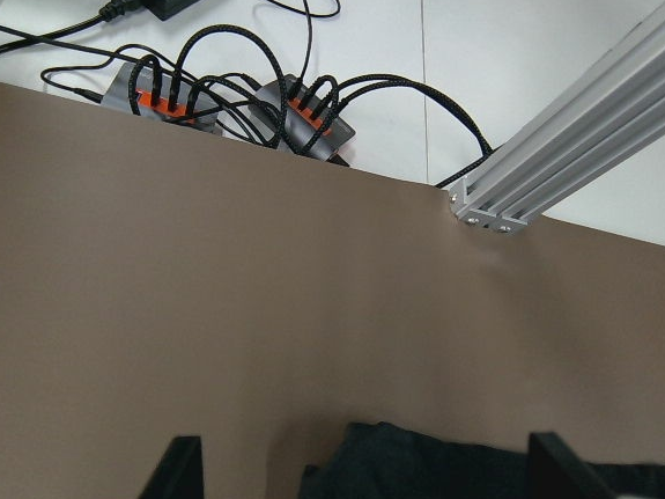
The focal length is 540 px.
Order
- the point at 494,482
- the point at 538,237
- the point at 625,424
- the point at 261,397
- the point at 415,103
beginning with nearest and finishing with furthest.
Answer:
the point at 261,397 < the point at 494,482 < the point at 625,424 < the point at 538,237 < the point at 415,103

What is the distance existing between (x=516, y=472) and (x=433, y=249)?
7.04 inches

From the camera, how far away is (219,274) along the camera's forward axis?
0.373 meters

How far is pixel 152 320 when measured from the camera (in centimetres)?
34.4

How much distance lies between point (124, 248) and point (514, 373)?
1.015 ft

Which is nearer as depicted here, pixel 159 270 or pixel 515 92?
pixel 159 270

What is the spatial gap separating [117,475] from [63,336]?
0.289 feet

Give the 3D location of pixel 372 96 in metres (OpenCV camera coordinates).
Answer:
(0.045, -0.171, 0.603)

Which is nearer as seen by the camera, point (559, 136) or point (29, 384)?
point (29, 384)

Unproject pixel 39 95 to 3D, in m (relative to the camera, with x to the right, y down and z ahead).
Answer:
(-0.207, -0.109, 0.376)

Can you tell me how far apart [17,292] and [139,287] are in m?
0.070

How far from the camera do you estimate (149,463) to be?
309 millimetres

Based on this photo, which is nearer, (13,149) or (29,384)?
(29,384)

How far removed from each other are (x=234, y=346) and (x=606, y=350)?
330 millimetres

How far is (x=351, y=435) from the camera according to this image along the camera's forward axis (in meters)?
0.356

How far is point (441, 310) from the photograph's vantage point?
43.0cm

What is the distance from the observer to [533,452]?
0.143 metres

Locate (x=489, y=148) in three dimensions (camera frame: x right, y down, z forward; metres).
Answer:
(0.150, -0.096, 0.519)

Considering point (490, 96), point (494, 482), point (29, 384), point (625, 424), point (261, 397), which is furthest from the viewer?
point (490, 96)

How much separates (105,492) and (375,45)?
21.10 inches

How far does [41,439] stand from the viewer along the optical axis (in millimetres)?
295

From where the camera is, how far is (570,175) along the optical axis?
0.406 m

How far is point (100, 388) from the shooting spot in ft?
1.040
